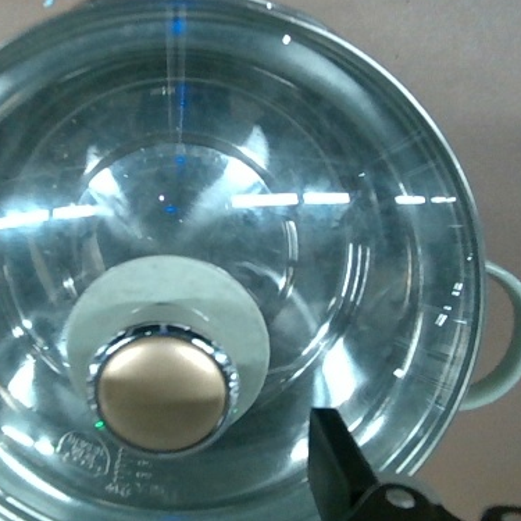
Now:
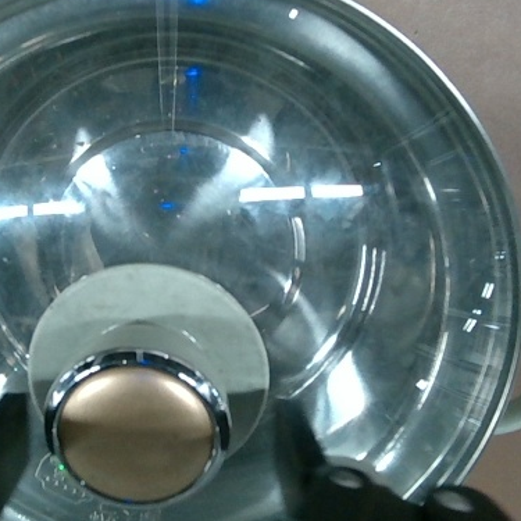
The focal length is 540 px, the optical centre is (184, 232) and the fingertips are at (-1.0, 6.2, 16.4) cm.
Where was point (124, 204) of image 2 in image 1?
[134, 208]
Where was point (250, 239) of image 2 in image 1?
[250, 238]
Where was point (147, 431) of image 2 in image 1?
[171, 391]
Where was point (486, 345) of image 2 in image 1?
[453, 337]
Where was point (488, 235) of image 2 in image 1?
[456, 239]
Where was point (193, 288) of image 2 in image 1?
[207, 275]
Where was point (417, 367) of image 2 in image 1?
[394, 357]
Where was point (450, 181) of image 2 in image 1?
[424, 190]
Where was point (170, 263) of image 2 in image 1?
[186, 255]
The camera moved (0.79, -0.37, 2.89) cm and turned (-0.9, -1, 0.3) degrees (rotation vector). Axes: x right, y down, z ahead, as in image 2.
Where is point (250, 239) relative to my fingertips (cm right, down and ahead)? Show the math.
In image 1: (250, 238)
Lens distortion: small
Corrected for the turn = (250, 238) rotated by (0.9, 1, -0.3) degrees = (260, 229)
Parallax in x = 260 - 250 = 10 px
Pixels from centre = 260 - 184 = 76 px
Depth = (focal length * move right - pixels from centre * move ahead) / parallax = (540 * 0.79 - 76 * 2.89) / 10 = (426.6 - 219.64) / 10 = 206.96 / 10 = 20.7 cm
Right of the camera = (x - centre x) * depth / focal length = (250 - 184) * 20.7 / 540 = 2.5 cm
Down from the camera = (y - centre y) * depth / focal length = (239 - 232) * 20.7 / 540 = 0.3 cm
Offset = (right, down, depth) - fingertips = (2.5, 0.3, 20.7) - (-1.0, 6.2, 16.4) = (3.5, -5.9, 4.3) cm
Would the fingertips close on that exact spot? no
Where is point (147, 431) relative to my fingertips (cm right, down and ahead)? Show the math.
In image 1: (171, 391)
Lens distortion: small
Corrected for the turn = (171, 391) rotated by (0.9, 1, -0.3) degrees = (181, 382)
Parallax in y = 382 - 431 = -49 px
Pixels from centre = 382 - 232 = 150 px
Depth = (focal length * move down - pixels from centre * move ahead) / parallax = (540 * (-0.37) - 150 * 2.89) / (-49) = (-199.8 - 433.5) / (-49) = -633.3 / (-49) = 12.9 cm
Right of the camera = (x - centre x) * depth / focal length = (147 - 184) * 12.9 / 540 = -0.9 cm
Down from the camera = (y - centre y) * depth / focal length = (431 - 232) * 12.9 / 540 = 4.8 cm
Offset = (right, down, depth) - fingertips = (-0.9, 4.8, 12.9) - (-1.0, 6.2, 16.4) = (0.1, -1.4, -3.5) cm
Would the fingertips close on that exact spot? maybe
